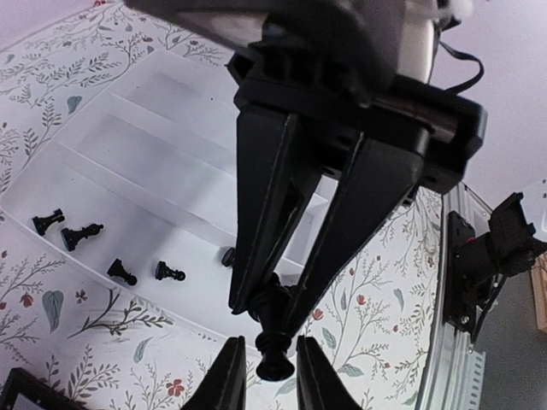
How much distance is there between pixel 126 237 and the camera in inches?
8.89

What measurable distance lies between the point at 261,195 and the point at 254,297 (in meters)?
0.041

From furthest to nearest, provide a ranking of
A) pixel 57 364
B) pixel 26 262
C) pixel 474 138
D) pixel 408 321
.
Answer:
pixel 408 321 > pixel 26 262 > pixel 57 364 > pixel 474 138

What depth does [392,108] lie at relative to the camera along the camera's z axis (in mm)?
86

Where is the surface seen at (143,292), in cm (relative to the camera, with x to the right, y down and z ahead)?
(-10.2, 7.3, 21.1)

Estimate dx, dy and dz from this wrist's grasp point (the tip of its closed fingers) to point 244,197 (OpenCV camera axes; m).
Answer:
(-0.010, -0.053, 0.009)

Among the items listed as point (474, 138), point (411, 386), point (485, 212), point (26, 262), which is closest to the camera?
point (474, 138)

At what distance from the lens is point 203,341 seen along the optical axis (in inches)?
8.27

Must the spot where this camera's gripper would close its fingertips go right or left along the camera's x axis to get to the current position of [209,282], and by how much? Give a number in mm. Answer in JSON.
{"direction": "left", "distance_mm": 52}

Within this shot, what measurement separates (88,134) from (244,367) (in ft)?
0.898

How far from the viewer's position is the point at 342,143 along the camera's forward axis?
0.333 feet

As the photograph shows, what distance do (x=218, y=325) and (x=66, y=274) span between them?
13.3cm

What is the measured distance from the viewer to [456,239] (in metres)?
0.391

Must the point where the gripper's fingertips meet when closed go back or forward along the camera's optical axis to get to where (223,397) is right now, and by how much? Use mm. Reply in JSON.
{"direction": "back", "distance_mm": 35}

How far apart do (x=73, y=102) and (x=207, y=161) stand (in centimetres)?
18.0

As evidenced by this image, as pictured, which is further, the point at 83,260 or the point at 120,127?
the point at 120,127

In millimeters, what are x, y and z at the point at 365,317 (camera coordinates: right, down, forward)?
(98, 121, 275)

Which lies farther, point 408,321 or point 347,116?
point 408,321

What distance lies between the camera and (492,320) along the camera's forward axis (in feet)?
1.136

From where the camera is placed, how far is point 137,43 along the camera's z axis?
0.359 m

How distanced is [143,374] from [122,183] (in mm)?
163

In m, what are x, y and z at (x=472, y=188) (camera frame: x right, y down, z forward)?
(0.425, -0.027, 0.516)

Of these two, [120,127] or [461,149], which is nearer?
[461,149]

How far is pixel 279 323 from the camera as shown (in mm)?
98

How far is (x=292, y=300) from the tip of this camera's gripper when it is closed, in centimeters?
1.9

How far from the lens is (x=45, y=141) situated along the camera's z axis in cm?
23.6

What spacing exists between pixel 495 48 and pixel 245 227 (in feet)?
1.612
